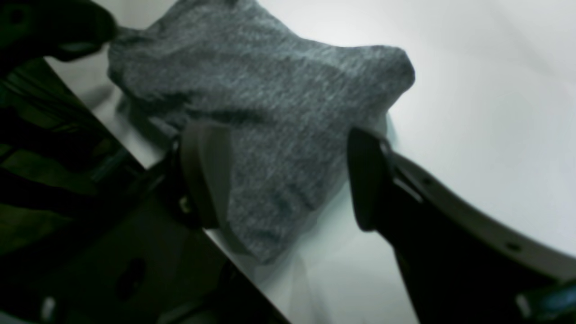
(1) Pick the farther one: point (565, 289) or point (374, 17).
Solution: Point (374, 17)
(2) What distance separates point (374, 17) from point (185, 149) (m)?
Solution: 0.254 m
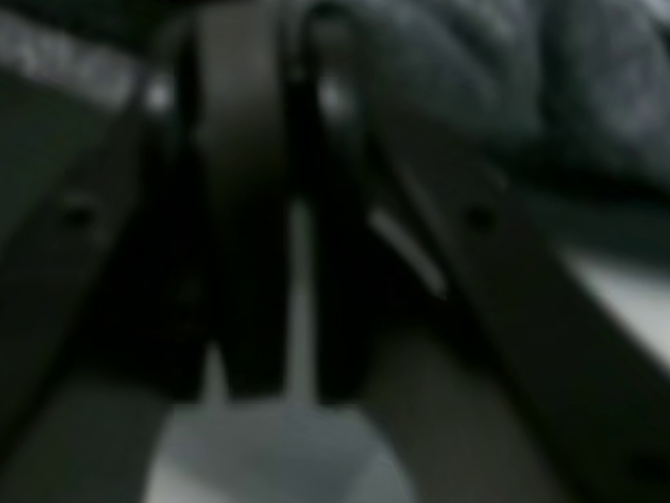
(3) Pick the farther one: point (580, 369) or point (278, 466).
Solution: Point (278, 466)
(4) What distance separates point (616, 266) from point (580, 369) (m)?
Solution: 0.118 m
